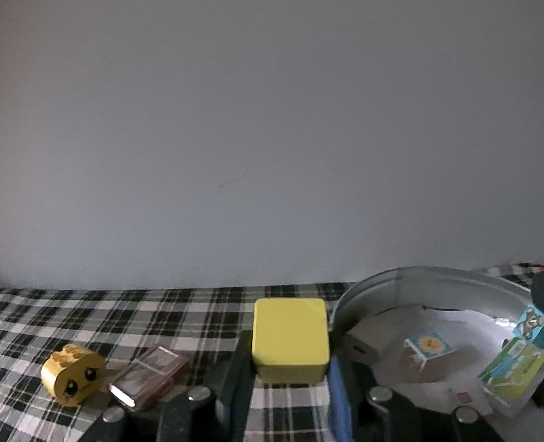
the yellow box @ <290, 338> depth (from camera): 0.10 m
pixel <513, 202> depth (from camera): 0.37 m
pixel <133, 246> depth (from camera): 0.37 m
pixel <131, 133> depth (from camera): 0.33 m
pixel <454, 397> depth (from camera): 0.15 m
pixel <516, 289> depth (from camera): 0.23 m
